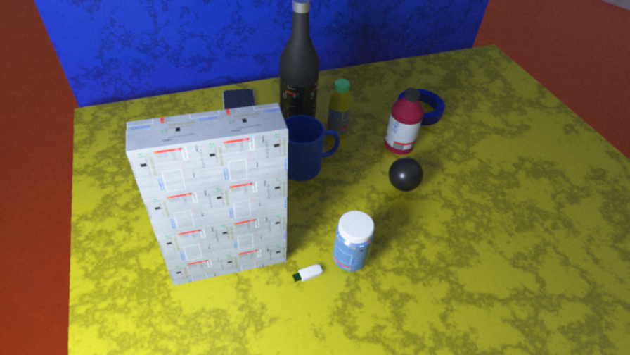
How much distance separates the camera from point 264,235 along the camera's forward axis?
0.663 m

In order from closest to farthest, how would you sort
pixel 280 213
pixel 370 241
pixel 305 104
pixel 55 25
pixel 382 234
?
pixel 280 213 → pixel 370 241 → pixel 382 234 → pixel 305 104 → pixel 55 25

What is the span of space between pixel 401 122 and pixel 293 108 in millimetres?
217

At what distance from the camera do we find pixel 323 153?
87.9cm

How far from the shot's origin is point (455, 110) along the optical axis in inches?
41.30

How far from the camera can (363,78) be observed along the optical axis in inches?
44.08

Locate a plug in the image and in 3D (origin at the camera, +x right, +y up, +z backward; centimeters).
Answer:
(308, 273), at (-1.1, -15.6, -70.9)

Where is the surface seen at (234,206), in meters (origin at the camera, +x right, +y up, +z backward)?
(-0.110, -0.040, -0.596)

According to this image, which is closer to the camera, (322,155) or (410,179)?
(410,179)

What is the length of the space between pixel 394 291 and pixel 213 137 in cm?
39.5

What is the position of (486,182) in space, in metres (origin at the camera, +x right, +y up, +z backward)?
(0.349, -0.011, -0.888)

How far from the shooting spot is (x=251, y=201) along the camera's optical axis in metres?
0.597

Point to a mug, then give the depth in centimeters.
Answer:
[309, 153], 81.0 centimeters

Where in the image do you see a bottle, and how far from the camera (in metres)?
(299, 67), 0.795 metres

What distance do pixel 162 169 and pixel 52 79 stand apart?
2.050m

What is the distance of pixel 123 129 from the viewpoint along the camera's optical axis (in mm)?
936

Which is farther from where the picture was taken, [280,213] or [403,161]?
[403,161]

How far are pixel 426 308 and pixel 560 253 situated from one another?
28.4 cm

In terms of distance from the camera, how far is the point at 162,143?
49.3cm

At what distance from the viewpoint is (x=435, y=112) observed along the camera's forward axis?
39.35 inches
